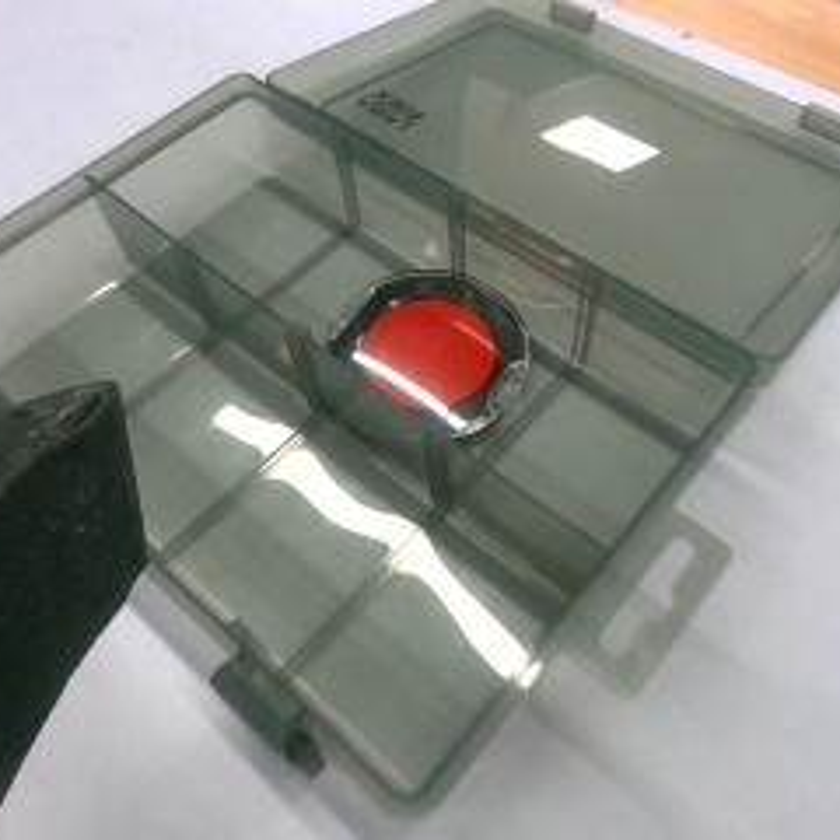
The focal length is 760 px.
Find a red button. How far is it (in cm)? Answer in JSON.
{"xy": [428, 341], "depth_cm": 23.3}
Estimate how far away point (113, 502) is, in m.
0.079
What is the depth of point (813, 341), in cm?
24.1
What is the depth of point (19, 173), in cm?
29.8
